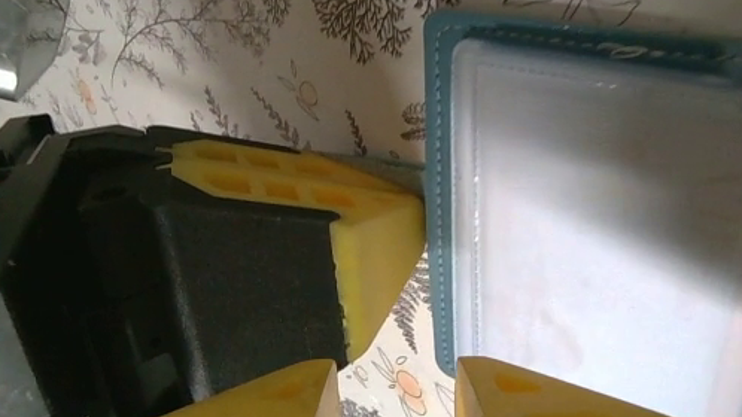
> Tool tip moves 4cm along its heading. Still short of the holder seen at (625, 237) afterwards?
nope
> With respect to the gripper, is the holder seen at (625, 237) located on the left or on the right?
right
